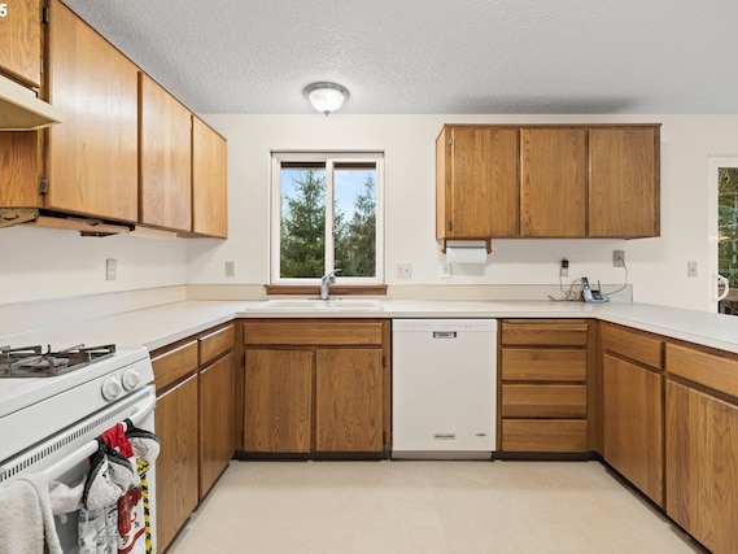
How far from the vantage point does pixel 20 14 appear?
126 centimetres

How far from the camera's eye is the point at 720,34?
2074mm

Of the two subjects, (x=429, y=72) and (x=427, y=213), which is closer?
(x=429, y=72)

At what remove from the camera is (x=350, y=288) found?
3.05m

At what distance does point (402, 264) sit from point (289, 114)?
1.40m

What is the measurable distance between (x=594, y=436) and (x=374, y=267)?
1786mm

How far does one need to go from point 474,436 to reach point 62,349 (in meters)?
2.07

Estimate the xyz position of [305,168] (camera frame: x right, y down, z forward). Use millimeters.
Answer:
(-495, -847, 3186)

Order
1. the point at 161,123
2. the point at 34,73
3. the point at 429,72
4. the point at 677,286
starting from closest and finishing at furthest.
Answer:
the point at 34,73 → the point at 161,123 → the point at 429,72 → the point at 677,286

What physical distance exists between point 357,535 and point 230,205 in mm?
2326

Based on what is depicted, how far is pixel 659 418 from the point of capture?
185 centimetres

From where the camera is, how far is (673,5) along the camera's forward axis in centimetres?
185

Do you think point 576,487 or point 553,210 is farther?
point 553,210

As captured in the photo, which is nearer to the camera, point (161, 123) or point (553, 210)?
point (161, 123)

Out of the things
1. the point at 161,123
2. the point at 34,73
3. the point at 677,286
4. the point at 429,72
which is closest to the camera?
the point at 34,73

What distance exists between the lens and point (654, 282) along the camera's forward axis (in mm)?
3062

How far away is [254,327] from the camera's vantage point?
7.84 ft

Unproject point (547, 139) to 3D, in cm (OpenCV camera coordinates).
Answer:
(116, -89, 268)

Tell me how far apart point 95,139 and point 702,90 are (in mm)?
3453

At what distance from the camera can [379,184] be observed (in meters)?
3.14

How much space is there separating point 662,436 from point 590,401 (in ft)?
1.81

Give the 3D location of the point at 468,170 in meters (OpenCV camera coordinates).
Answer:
(0.65, -0.69, 2.69)

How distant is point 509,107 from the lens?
9.63 feet
